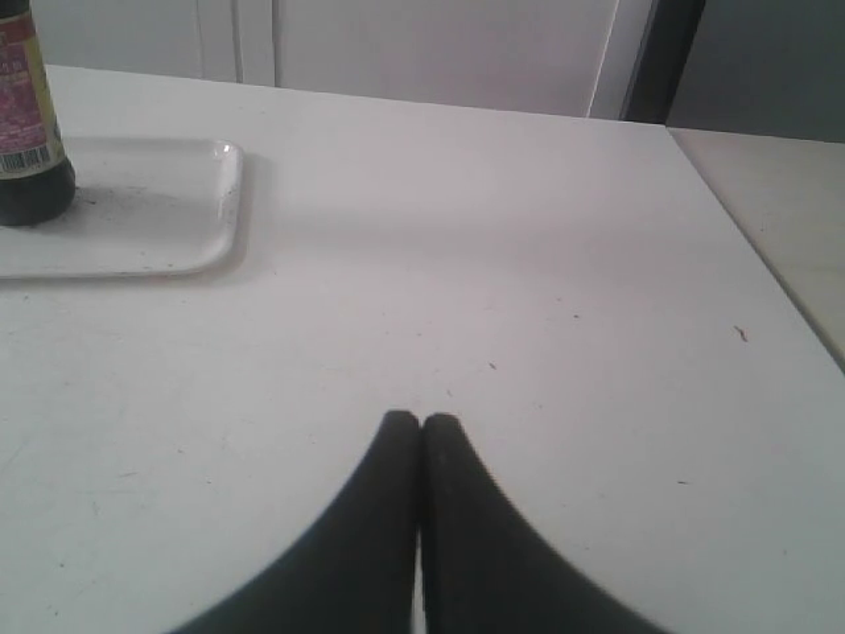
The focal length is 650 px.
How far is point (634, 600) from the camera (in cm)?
26.6
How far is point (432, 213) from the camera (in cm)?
50.2
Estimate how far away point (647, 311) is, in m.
0.427
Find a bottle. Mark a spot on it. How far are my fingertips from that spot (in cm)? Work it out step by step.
Where the fingertips would meet: at (417, 462), depth ≈ 12.0 cm
Bottle: at (36, 171), depth ≈ 41.5 cm
Forward = object depth - fingertip depth = 41.5 - 12.0 = 29.5 cm
Right of the fingertips ≈ -24.2 cm
Down from the fingertips ≈ -10.7 cm
Straight-line distance = √(forward² + right² + down²) = √(29.5² + (-24.2)² + (-10.7)²) = 39.6 cm
